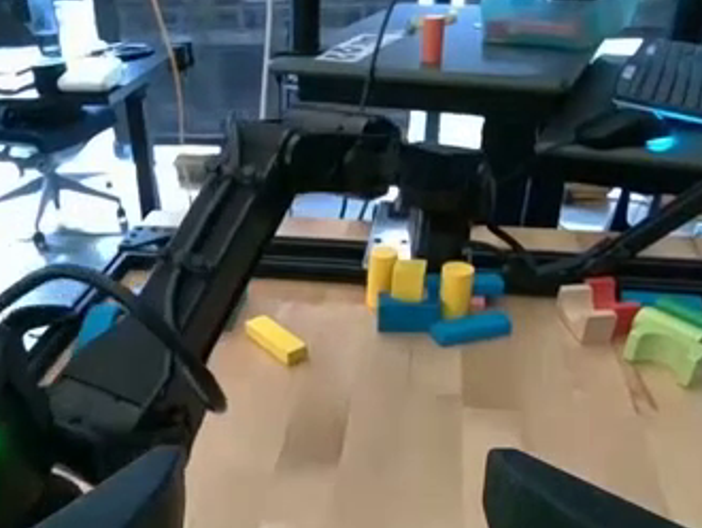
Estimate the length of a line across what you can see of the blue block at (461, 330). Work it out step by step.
Actual span: about 7.4 cm
Edge pixels: (433, 336), (508, 321)
Span in the image = sqrt((508 - 433)^2 + (336 - 321)^2) = 76 px
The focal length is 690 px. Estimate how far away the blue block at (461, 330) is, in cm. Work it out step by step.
Distance = focal length * actual span / span in the image = 690 * 7.4 / 76 = 67.2 cm
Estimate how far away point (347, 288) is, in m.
0.747
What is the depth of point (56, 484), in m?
0.301
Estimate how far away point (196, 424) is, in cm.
35.7
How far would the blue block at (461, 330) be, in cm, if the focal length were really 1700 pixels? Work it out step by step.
Distance = focal length * actual span / span in the image = 1700 * 7.4 / 76 = 165.5 cm
